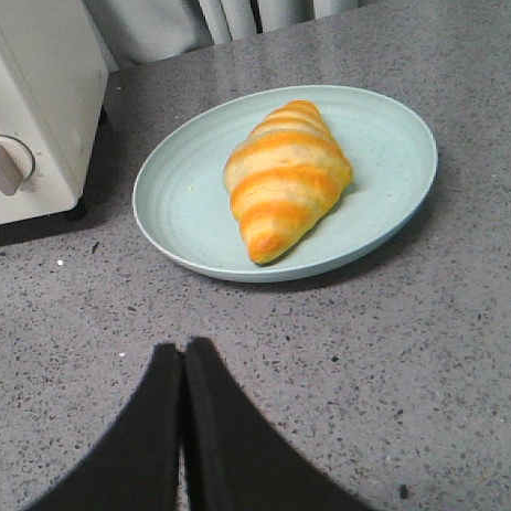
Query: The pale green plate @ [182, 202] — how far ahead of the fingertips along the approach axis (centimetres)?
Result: 28.7 centimetres
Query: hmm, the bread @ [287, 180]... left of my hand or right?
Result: right
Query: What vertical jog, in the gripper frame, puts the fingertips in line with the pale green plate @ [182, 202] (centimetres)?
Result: 4.8 centimetres down
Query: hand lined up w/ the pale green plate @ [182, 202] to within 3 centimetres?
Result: no
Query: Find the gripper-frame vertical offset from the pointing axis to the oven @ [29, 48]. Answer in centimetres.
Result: 6.0 centimetres up
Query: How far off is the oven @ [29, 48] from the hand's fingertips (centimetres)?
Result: 30.7 centimetres
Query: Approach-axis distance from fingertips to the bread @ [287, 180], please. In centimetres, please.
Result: 22.2 centimetres
